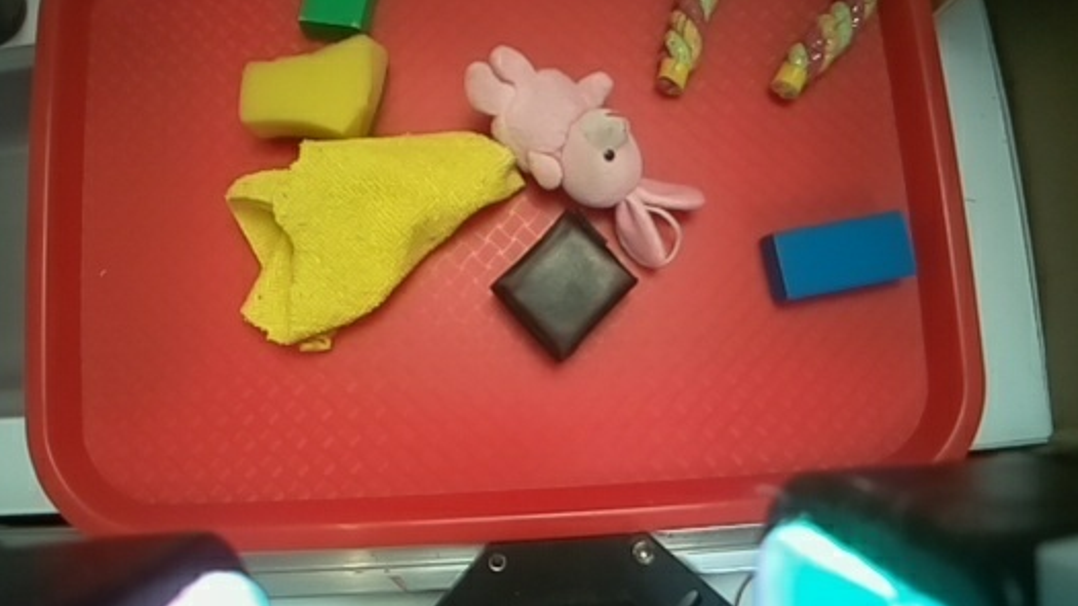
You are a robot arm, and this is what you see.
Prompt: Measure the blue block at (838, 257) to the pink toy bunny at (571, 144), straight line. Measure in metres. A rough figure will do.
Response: Roughly 0.12 m in a straight line.

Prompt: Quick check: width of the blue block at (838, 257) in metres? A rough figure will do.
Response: 0.03 m

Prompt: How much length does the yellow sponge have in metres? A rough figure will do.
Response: 0.06 m.

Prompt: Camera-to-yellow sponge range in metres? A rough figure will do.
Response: About 0.27 m from the camera.

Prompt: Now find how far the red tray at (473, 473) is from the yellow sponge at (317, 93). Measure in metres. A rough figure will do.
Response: About 0.17 m, straight-line.

